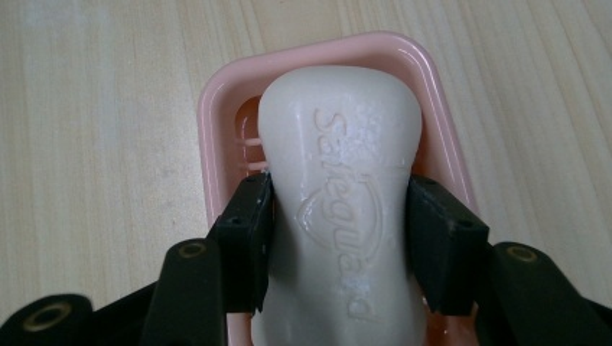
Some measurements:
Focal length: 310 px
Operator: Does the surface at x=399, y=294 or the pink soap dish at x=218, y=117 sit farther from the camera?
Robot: the pink soap dish at x=218, y=117
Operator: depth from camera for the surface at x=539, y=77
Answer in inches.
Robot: 5.3 inches
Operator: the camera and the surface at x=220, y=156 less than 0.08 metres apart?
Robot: no
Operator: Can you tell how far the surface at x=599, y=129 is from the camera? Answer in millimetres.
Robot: 130 millimetres
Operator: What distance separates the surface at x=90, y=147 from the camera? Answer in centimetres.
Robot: 14.8 centimetres
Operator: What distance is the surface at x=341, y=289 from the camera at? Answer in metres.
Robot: 0.067 metres
